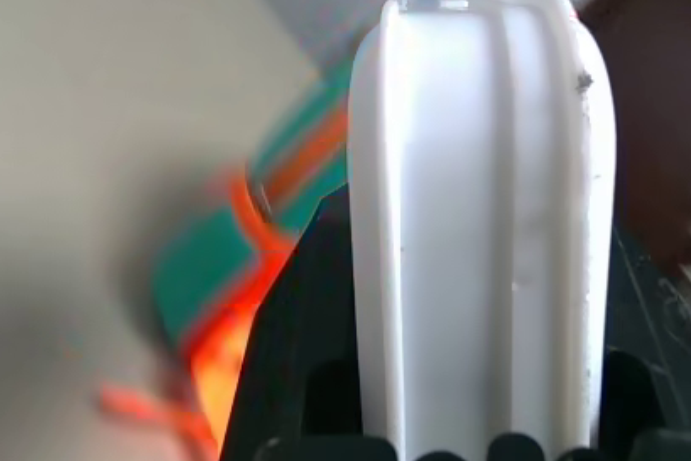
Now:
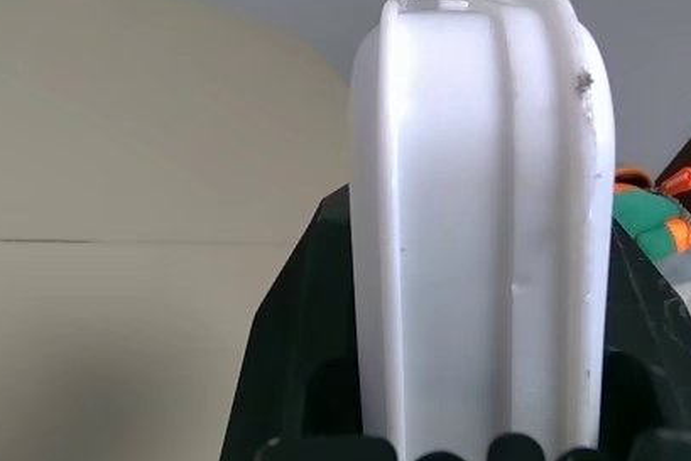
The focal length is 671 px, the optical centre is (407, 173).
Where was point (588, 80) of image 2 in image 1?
on the gripper
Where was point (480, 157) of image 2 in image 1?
moved
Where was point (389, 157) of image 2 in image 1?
moved
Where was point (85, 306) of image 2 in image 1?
out of view
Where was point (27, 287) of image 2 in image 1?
out of view
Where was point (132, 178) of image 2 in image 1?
out of view
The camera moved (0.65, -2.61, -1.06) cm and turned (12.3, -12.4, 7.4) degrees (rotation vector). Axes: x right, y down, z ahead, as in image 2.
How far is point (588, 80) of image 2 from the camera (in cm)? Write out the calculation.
In image 1: it moves with the camera, so can't triangulate
Depth by eye ≈ 6.9 cm
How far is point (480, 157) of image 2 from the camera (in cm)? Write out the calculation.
In image 1: it moved, so can't triangulate
Depth by eye ≈ 7.0 cm
